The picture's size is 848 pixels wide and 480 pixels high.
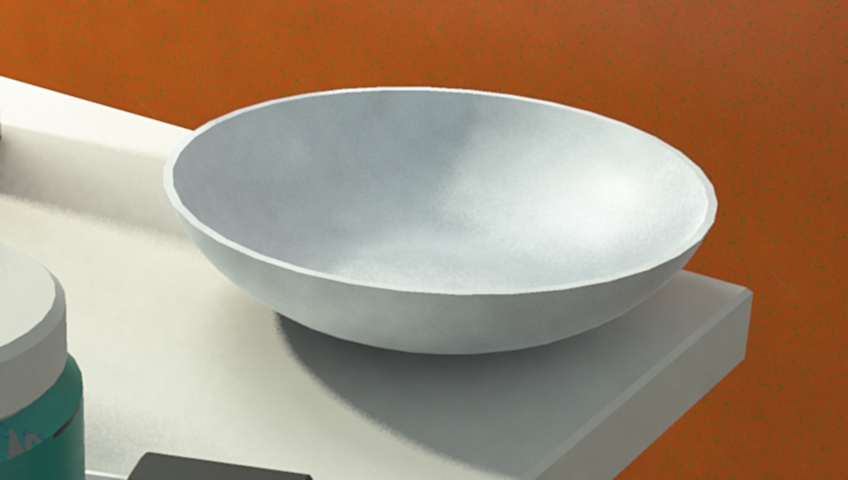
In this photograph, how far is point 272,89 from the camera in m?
0.957

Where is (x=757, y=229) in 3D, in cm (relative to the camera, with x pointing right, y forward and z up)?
(14.7, 83.6, 0.5)

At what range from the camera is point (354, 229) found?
68.3cm

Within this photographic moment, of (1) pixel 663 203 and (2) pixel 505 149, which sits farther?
(2) pixel 505 149

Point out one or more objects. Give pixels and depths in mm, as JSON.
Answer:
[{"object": "bowl", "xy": [438, 214], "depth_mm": 695}]

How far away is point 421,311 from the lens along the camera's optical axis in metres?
0.552

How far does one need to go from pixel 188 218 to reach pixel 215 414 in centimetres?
6.4

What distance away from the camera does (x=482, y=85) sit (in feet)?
2.917

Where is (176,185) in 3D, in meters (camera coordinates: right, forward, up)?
(-0.081, 0.619, 0.018)

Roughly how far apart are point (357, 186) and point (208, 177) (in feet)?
0.215

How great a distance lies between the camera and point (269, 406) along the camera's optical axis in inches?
22.44

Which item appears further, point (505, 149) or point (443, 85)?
point (443, 85)

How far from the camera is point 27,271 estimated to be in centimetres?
37.0

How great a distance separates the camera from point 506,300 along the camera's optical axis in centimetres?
55.0

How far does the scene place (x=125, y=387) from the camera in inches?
22.68

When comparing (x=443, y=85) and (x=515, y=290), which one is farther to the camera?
(x=443, y=85)

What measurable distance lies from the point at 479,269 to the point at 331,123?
86 millimetres

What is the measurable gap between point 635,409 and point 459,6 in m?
0.331
